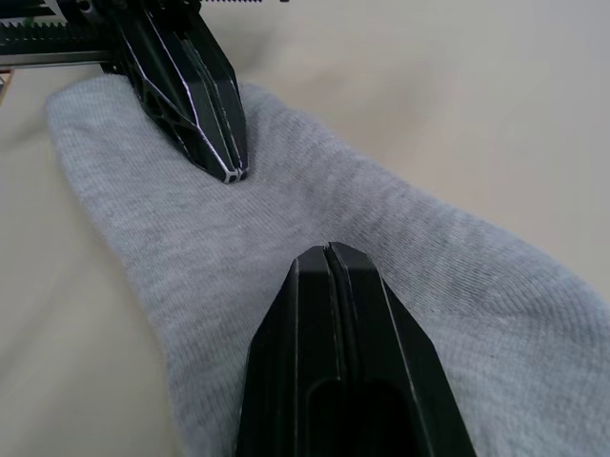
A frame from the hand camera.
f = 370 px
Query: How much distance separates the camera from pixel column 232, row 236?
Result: 103 mm.
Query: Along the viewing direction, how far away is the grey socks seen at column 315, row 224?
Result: 107 mm.
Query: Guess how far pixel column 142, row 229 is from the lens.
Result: 100 mm.
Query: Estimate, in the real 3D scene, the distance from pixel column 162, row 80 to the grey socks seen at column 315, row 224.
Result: 71 mm.
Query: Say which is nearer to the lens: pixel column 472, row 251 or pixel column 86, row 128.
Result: Pixel column 472, row 251.
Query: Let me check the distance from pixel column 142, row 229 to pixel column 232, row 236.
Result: 24 mm.
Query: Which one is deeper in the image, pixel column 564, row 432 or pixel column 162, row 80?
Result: Pixel column 162, row 80.
